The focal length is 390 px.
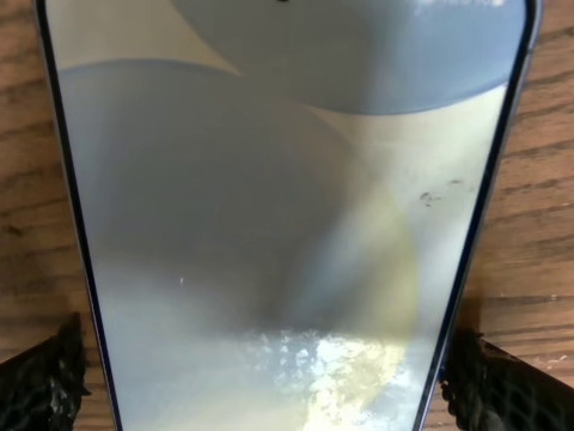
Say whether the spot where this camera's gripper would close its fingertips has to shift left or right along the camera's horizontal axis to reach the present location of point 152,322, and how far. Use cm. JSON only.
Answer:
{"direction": "left", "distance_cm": 2.6}

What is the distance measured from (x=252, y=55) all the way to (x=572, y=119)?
6.0cm

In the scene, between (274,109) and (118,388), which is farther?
(118,388)

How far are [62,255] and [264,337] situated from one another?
1.90 inches

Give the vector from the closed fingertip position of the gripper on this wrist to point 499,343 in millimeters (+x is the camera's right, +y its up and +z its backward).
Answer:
(56, 3, -1)

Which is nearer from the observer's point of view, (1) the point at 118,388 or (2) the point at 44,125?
(2) the point at 44,125

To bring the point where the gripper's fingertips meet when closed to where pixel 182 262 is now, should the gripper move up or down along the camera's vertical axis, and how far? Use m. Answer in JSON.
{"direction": "up", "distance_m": 0.024}

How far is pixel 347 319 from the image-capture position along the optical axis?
0.087 metres

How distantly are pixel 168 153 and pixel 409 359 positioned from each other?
71 mm

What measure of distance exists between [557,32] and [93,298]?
10.2 cm

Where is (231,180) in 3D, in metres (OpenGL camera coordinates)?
(-0.011, 0.007, -0.073)

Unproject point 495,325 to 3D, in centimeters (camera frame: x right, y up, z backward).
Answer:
(4.9, -2.6, -9.3)

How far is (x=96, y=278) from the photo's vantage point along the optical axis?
8.0cm

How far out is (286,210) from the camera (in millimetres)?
76

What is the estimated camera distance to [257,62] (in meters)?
0.065

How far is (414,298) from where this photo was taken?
0.086 m

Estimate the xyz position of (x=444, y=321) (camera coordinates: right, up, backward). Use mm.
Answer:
(35, -24, -89)

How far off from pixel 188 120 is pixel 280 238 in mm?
29

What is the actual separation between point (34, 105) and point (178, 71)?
0.030 m

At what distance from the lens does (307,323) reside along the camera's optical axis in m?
0.087

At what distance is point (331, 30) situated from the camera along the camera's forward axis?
63mm

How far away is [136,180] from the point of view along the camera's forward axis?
72 millimetres

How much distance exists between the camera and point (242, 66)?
0.213 ft

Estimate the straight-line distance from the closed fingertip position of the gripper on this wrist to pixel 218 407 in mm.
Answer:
19

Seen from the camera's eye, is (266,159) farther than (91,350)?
No
